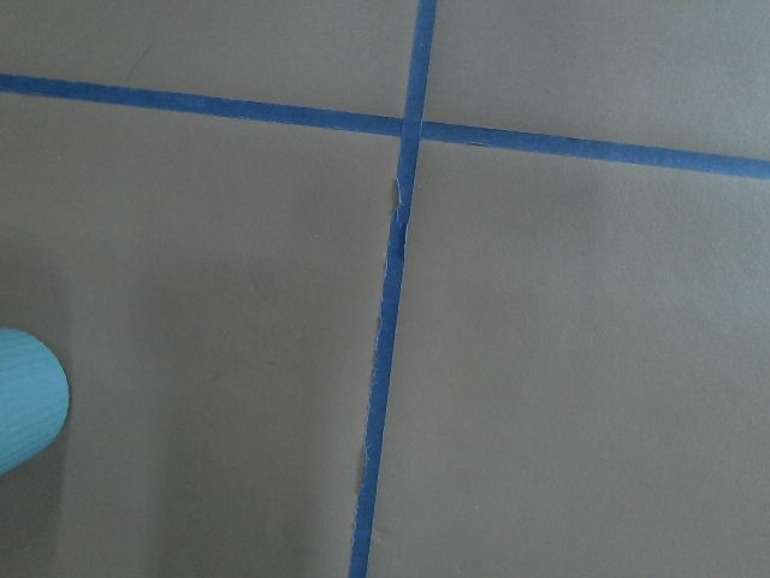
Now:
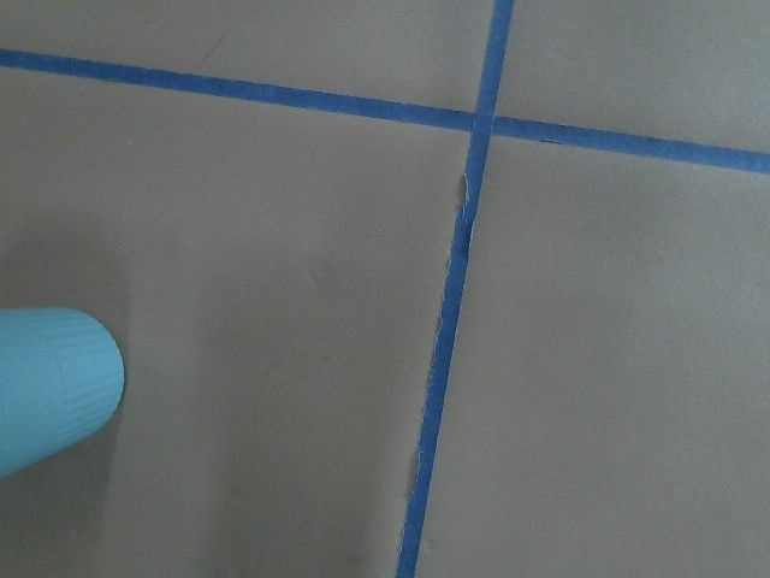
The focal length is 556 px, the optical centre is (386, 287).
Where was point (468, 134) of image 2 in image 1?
[398, 139]
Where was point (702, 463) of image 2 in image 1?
[627, 439]
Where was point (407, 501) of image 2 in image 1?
[357, 495]
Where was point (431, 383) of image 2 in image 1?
[374, 381]
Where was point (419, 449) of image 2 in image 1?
[366, 445]
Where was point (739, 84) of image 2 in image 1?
[649, 85]
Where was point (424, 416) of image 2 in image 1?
[369, 412]
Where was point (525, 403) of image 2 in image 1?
[464, 395]
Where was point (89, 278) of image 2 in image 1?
[26, 296]
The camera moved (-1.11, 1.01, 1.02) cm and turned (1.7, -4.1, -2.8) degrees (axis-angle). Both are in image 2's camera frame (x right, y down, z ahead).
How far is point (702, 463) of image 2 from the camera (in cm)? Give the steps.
Same point in image 1: (627, 439)
Lens distortion: small
Corrected for the turn = (627, 439) rotated by (-1.7, 4.1, 2.8) degrees = (670, 476)
Shift in x = 670 − 702 = -32 px
Pixels from centre = 670 − 386 = 284 px
Depth = (focal length × move right − pixels from centre × move ahead) ÷ shift = (556 × (-1.11) − 284 × 1.02) ÷ (-32) = (-617.16 − 289.68) ÷ (-32) = -906.84 ÷ (-32) = 28.3 cm
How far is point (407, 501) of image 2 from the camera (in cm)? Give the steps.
Same point in image 1: (357, 495)
Lens distortion: small
Corrected for the turn = (357, 495) rotated by (-1.7, 4.1, 2.8) degrees = (386, 513)
Shift in x = 386 − 407 = -21 px
Pixels from centre = 386 − 386 = 0 px
Depth = (focal length × move right − pixels from centre × move ahead) ÷ shift = (556 × (-1.11) − 0 × 1.02) ÷ (-21) = (-617.16 − 0) ÷ (-21) = -617.16 ÷ (-21) = 29.4 cm
